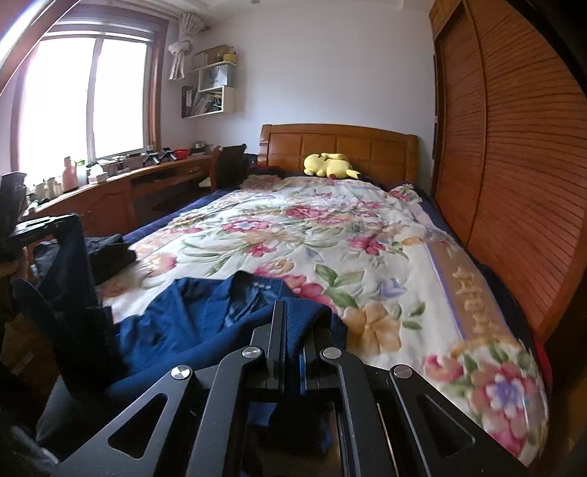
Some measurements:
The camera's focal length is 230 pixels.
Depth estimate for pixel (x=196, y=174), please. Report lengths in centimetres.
About 190.4 cm

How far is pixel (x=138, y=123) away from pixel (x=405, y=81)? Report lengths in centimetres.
About 242.8 cm

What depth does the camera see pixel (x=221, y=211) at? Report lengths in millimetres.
About 1215 mm

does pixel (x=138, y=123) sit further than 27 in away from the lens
Yes

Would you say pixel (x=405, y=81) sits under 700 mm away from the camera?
No

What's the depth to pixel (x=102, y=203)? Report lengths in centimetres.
About 103.8 cm

